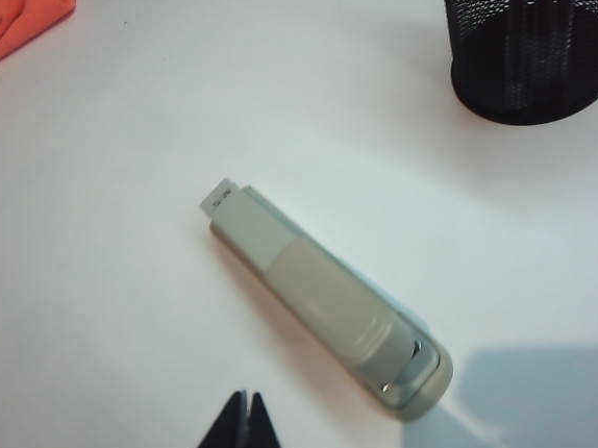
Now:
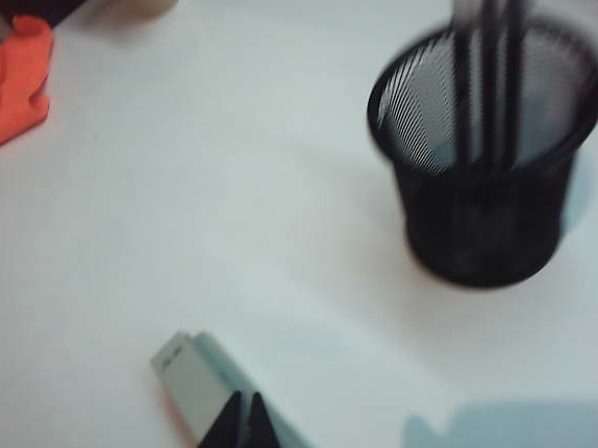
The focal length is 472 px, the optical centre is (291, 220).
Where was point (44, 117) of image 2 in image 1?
[72, 9]
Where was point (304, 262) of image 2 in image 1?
[348, 118]
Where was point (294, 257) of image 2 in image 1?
[337, 115]
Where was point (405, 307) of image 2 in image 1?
[454, 150]
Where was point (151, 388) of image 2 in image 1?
[201, 242]
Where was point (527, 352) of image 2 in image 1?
[582, 179]
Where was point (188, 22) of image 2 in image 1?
out of view
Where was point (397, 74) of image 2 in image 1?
out of view
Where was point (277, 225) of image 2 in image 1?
[318, 87]
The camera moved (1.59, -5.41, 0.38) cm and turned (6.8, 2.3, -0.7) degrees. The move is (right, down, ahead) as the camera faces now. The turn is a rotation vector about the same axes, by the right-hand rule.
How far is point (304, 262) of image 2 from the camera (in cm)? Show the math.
In image 1: (348, 118)
Lens distortion: small
With the camera's turn undone = (348, 118) rotated by (-6.8, -2.3, 0.7) degrees = (329, 176)
Disparity in y = 176 - 262 = -86 px
Pixels from centre = 176 - 220 = -44 px
Depth = (focal length * move down - pixels from centre * move ahead) / disparity = (472 * (-5.41) - (-44) * 0.38) / (-86) = (-2553.52 - (-16.72)) / (-86) = -2536.8 / (-86) = 29.5 cm
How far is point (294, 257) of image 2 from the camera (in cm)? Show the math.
In image 1: (337, 115)
Lens distortion: small
With the camera's turn undone = (337, 115) rotated by (-6.8, -2.3, 0.7) degrees = (318, 173)
Disparity in y = 173 - 257 = -84 px
Pixels from centre = 173 - 220 = -47 px
Depth = (focal length * move down - pixels from centre * move ahead) / disparity = (472 * (-5.41) - (-47) * 0.38) / (-84) = (-2553.52 - (-17.86)) / (-84) = -2535.66 / (-84) = 30.2 cm
